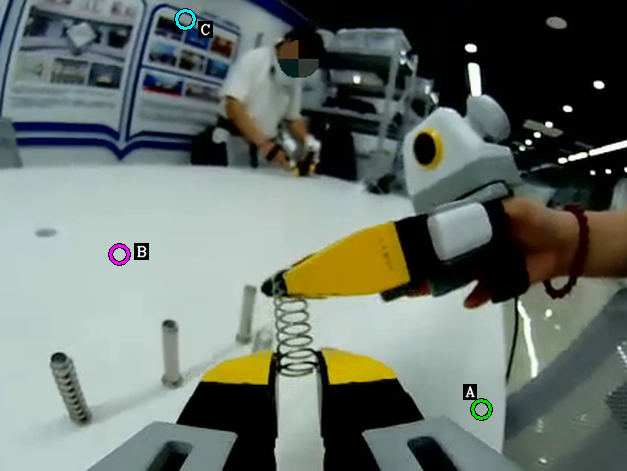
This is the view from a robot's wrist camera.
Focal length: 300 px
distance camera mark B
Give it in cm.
36cm.
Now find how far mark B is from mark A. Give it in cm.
47cm.
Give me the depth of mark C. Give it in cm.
184cm.
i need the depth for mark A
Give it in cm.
22cm.
